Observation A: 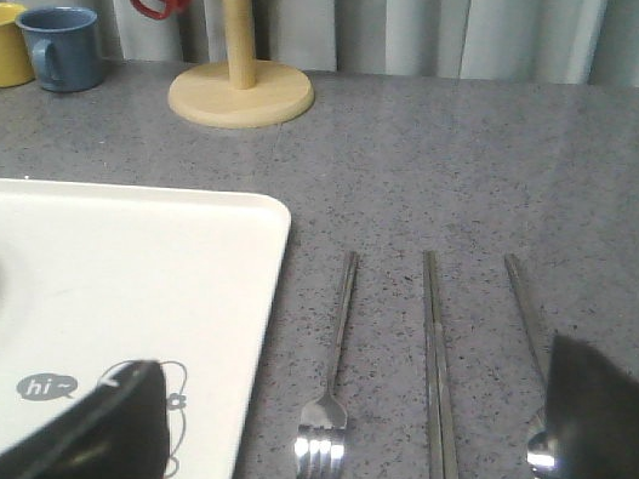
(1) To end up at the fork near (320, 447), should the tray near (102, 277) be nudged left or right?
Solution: right
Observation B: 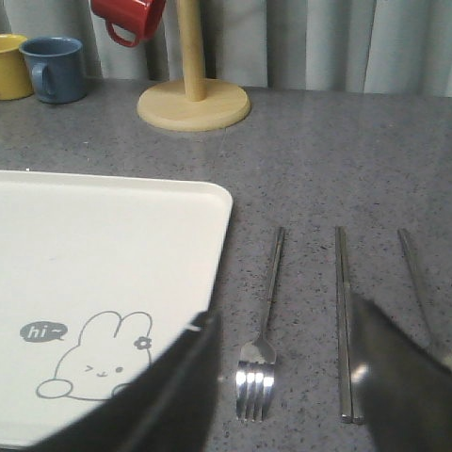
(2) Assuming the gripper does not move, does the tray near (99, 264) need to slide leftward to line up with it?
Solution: nope
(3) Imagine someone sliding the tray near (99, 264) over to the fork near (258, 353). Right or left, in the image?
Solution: right
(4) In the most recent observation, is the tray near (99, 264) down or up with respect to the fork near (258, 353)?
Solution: up
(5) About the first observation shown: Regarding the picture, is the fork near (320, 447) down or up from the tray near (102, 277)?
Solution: down
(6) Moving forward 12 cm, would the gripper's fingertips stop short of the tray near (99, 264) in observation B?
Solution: yep
